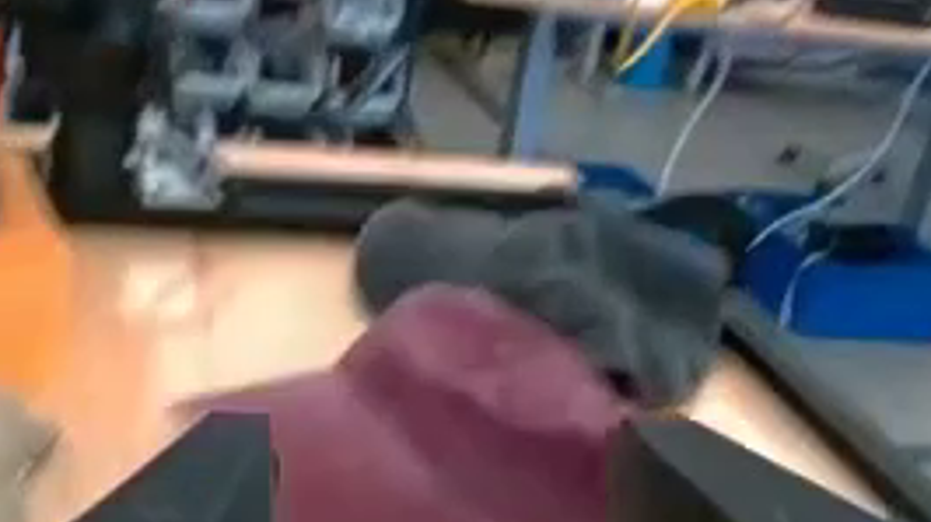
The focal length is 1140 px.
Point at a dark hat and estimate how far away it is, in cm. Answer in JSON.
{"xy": [554, 243], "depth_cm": 62.9}
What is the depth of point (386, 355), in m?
0.463
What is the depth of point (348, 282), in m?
0.668
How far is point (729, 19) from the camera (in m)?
2.354
